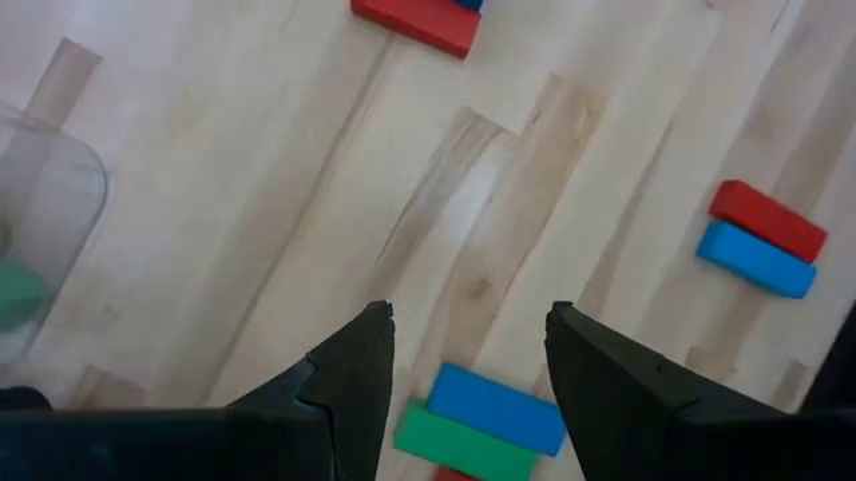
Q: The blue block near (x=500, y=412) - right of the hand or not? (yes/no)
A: Yes
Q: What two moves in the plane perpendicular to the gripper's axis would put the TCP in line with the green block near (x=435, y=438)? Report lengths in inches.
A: Left by 0.3 inches, then down by 6.0 inches
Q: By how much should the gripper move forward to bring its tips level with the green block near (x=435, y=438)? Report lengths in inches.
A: Roughly 4.6 inches
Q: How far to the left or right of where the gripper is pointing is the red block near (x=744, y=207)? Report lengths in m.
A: Right by 0.196 meters
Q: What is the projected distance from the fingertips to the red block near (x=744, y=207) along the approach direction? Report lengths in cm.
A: Roughly 17.9 centimeters
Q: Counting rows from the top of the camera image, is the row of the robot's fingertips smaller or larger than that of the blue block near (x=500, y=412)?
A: Smaller
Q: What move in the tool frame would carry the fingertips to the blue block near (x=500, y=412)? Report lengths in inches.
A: Right by 1.3 inches, then down by 5.4 inches, then forward by 4.9 inches
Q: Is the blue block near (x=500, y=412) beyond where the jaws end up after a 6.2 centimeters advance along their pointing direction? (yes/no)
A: Yes
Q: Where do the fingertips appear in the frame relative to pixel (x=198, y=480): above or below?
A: Above
